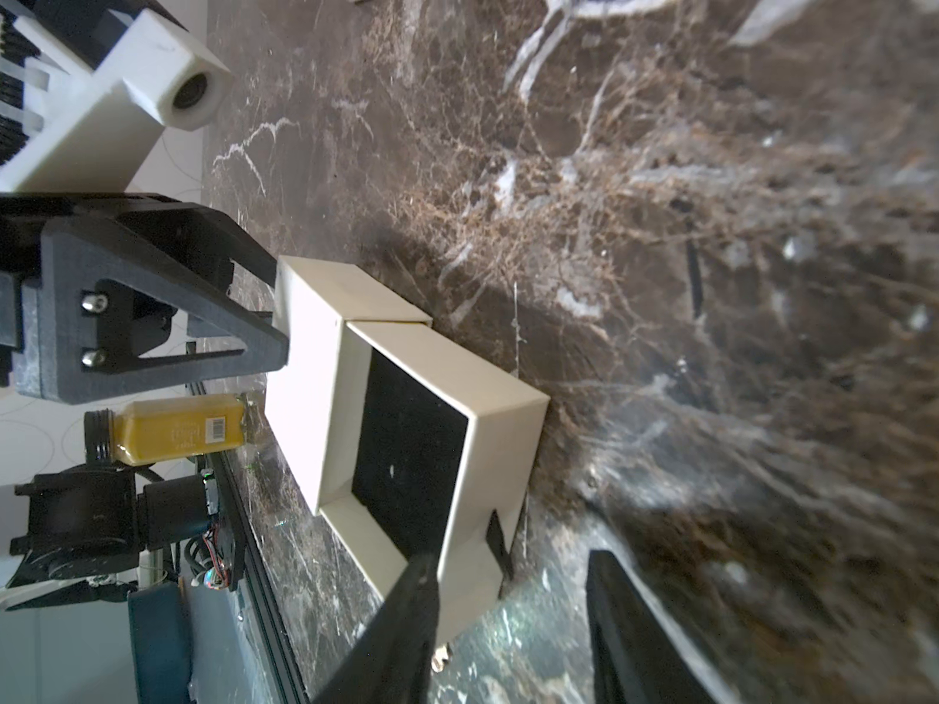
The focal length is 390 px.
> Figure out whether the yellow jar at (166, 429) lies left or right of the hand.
Left
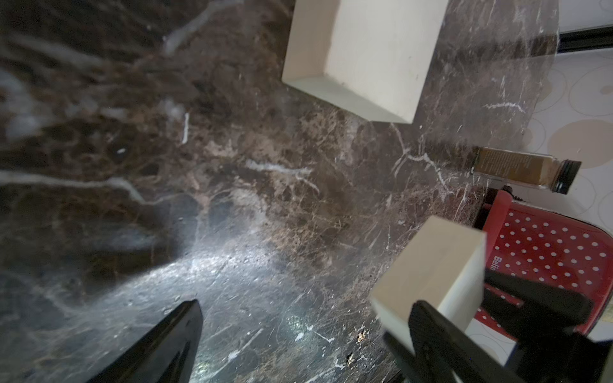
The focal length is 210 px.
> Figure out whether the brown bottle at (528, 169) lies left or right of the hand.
Right
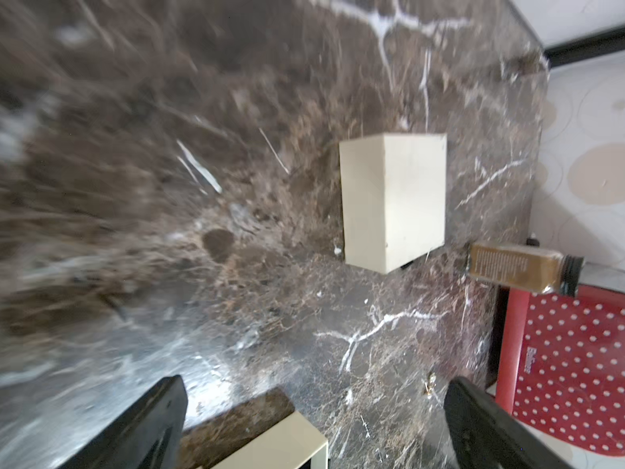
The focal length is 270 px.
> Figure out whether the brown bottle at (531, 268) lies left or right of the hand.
Right
